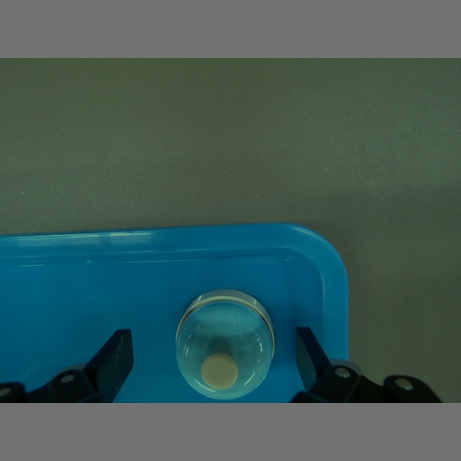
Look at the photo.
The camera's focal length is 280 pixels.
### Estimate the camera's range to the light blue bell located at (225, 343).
15 centimetres

